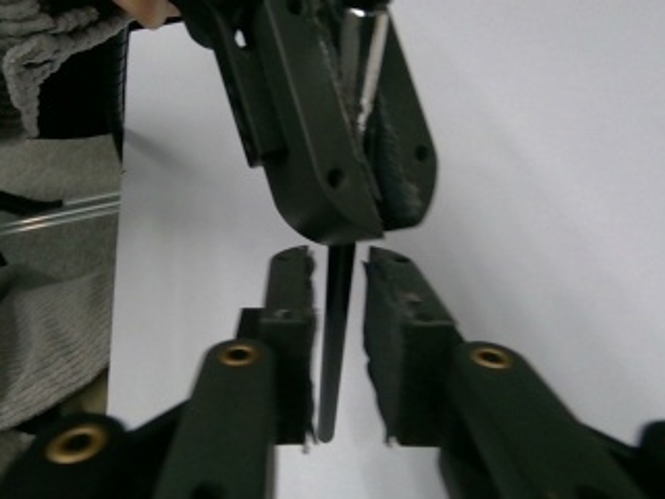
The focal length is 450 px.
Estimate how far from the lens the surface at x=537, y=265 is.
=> about 22.9 cm
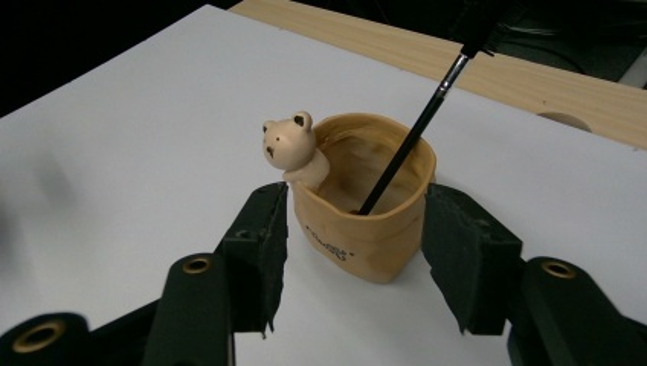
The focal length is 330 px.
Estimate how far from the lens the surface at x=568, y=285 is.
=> about 6.1 cm
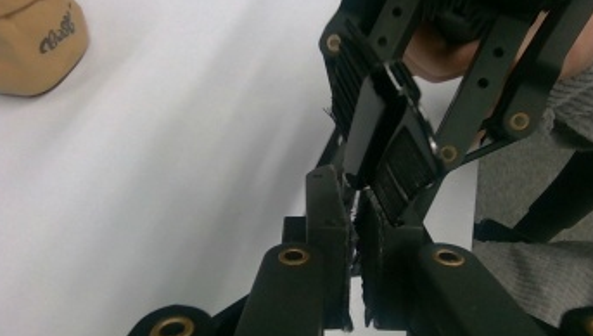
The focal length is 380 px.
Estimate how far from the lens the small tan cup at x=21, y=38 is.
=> about 22.7 cm
